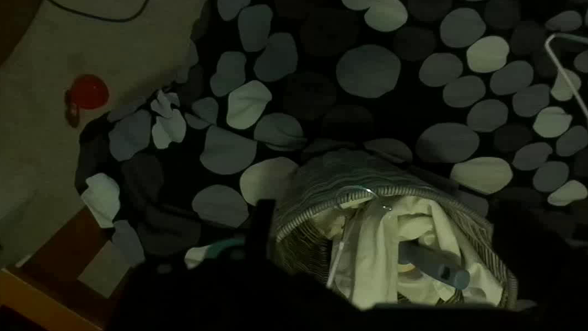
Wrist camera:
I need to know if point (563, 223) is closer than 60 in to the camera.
Yes
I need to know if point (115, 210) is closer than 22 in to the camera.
No
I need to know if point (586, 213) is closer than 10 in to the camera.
No
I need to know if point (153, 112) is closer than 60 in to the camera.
Yes
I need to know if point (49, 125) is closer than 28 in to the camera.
No
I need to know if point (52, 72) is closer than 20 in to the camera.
No
